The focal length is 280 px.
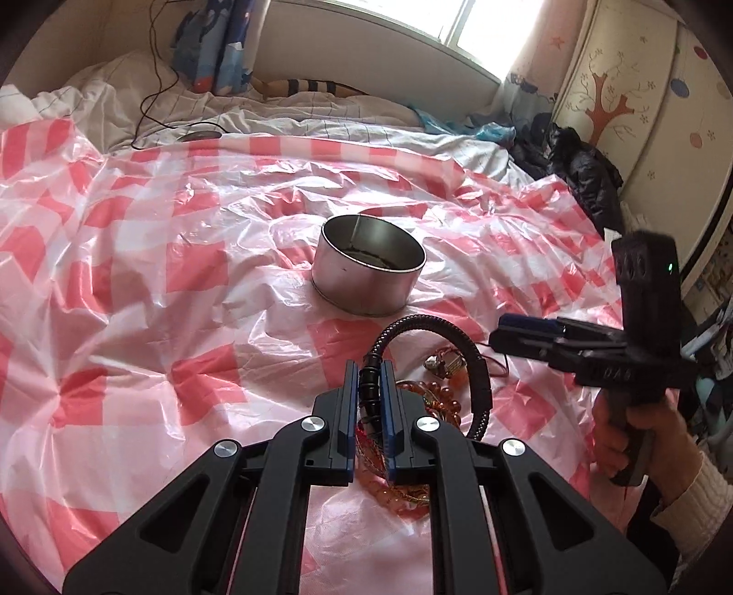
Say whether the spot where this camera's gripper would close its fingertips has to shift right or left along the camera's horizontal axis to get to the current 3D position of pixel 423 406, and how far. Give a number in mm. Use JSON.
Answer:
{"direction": "right", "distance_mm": 21}

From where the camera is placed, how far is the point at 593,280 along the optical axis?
501 millimetres

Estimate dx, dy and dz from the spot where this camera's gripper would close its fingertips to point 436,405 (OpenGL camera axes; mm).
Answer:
(51, -41, -53)

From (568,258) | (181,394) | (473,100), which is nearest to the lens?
(181,394)

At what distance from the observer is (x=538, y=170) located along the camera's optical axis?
0.889 meters

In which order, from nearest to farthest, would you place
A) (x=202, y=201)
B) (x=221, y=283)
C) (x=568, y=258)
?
1. (x=221, y=283)
2. (x=202, y=201)
3. (x=568, y=258)

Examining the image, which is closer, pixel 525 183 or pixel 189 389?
pixel 189 389

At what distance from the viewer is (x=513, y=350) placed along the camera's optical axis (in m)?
0.166

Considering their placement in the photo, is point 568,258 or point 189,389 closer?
point 189,389

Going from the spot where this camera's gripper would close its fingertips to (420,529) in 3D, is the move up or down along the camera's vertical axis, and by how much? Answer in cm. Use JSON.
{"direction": "down", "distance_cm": 10.0}

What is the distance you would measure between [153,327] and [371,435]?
17.1 cm

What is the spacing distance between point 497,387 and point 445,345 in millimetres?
63

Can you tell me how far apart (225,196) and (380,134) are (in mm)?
526

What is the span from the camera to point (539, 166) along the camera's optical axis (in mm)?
910

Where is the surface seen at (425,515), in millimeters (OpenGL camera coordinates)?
(37, -131, -130)

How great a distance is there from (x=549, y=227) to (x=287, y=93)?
87.7 cm

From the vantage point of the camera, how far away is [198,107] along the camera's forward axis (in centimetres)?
49.5

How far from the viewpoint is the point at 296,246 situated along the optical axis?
0.946 ft

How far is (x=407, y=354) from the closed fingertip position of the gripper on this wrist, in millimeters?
98

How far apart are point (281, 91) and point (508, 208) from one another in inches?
30.69

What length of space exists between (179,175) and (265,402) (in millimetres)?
341

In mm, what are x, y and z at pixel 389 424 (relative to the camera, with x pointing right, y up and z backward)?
(8, -40, -82)

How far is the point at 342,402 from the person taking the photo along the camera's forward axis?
0.093 m

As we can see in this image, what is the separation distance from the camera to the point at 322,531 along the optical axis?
0.359 feet

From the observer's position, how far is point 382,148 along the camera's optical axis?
508 millimetres

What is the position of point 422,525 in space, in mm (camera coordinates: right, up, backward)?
(34, -133, -123)

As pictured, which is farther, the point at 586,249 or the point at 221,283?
the point at 586,249
